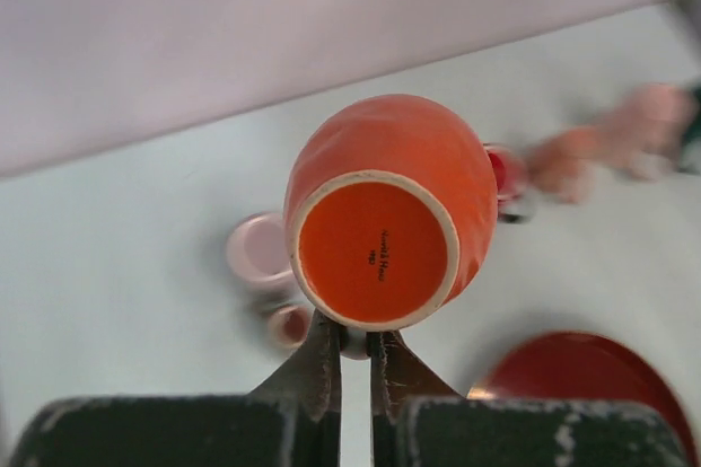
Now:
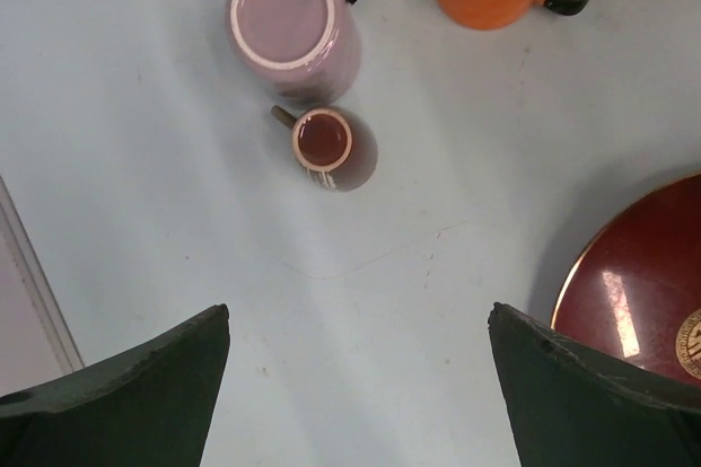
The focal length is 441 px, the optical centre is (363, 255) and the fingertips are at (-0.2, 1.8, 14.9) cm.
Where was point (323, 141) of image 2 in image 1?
[297, 327]
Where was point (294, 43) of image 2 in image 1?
[272, 265]
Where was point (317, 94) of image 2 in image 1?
[281, 295]
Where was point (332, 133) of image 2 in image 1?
[302, 322]
